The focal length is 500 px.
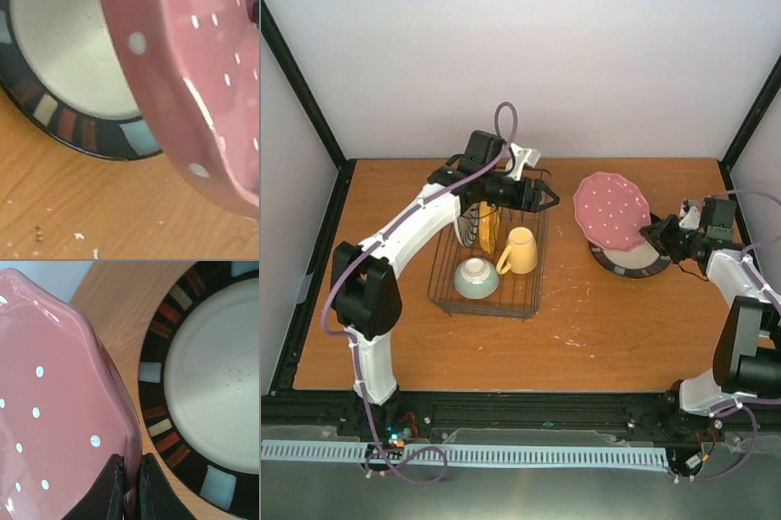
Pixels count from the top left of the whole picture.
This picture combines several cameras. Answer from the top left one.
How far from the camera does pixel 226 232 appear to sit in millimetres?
444

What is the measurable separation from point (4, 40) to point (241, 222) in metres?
0.27

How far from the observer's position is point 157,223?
15.78 inches

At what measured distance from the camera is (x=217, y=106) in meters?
0.25

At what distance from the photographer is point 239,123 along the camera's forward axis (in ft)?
0.86

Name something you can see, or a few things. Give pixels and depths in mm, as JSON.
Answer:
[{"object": "glossy pink plate", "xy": [192, 0], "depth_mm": 250}]

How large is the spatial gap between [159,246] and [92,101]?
4.86 inches

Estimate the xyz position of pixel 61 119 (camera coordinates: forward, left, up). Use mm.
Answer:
(342, 46, 8)

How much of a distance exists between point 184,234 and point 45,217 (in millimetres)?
126

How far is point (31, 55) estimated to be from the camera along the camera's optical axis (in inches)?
13.60

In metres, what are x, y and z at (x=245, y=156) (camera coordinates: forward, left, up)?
(0.256, -0.058, -0.013)

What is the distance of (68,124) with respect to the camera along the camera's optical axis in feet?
1.13

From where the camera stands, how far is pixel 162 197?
0.41 meters

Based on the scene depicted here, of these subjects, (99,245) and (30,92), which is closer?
(30,92)

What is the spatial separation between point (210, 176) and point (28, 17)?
225 millimetres

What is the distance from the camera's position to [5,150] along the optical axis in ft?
1.10
